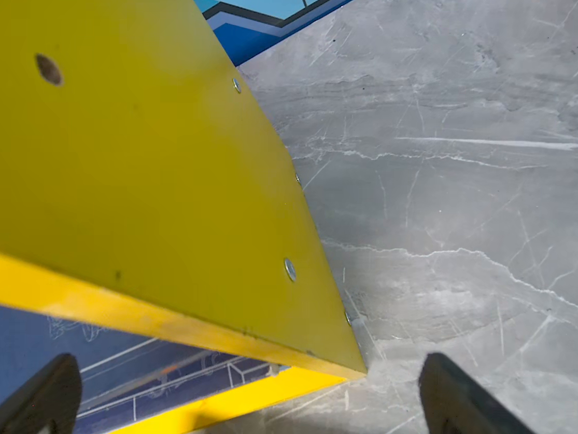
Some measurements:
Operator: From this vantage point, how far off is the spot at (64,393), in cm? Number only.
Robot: 8.7
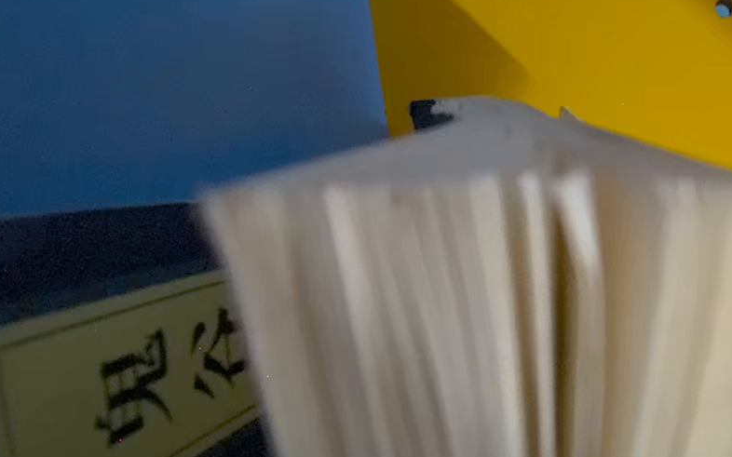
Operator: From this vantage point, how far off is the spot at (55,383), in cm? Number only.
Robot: 9.5
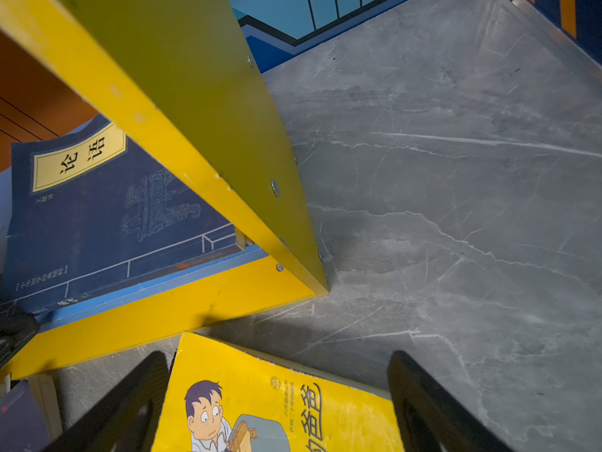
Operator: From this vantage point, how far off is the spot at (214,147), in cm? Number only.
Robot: 8.2
